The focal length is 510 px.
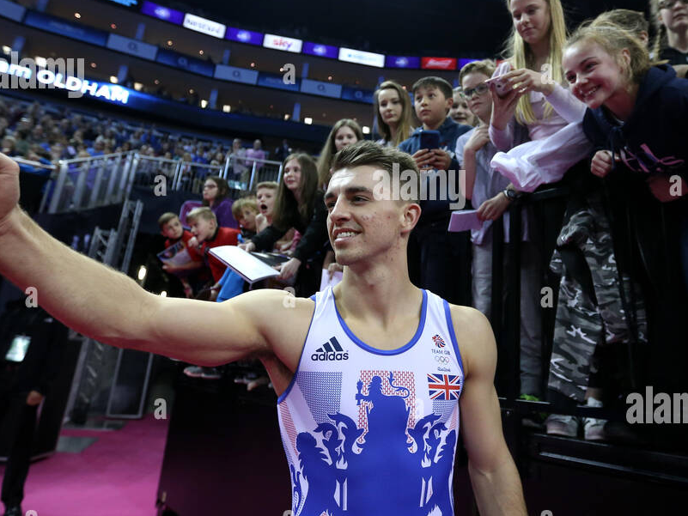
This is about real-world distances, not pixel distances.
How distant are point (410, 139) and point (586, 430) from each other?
92.2 inches

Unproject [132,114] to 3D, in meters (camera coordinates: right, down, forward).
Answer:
(-11.39, -8.00, 29.84)

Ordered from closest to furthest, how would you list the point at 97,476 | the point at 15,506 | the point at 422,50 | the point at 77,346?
the point at 15,506
the point at 97,476
the point at 77,346
the point at 422,50

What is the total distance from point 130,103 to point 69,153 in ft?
41.8

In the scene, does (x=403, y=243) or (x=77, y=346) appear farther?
(x=77, y=346)

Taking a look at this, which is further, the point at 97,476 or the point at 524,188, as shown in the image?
the point at 97,476

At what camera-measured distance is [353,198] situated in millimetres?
2097

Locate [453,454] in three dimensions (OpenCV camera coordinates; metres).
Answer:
(0.41, 0.72, 1.88)

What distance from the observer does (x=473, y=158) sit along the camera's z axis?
126 inches

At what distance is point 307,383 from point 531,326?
1528 mm

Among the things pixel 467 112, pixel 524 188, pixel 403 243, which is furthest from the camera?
pixel 467 112

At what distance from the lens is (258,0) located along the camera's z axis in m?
30.6

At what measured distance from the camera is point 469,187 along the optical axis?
3.24m

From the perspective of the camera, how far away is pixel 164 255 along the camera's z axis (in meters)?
7.71

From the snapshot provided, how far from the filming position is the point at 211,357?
184 centimetres

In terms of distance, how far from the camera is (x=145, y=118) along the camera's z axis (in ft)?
99.0

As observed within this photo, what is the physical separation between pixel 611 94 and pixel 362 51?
31370 millimetres

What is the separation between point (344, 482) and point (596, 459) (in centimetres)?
130

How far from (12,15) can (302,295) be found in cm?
3036

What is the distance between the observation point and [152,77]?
31.9 meters

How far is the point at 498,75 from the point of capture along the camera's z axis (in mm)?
2502

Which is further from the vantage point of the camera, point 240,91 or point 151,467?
point 240,91

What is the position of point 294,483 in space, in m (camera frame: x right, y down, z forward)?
(-0.16, 0.81, 1.96)
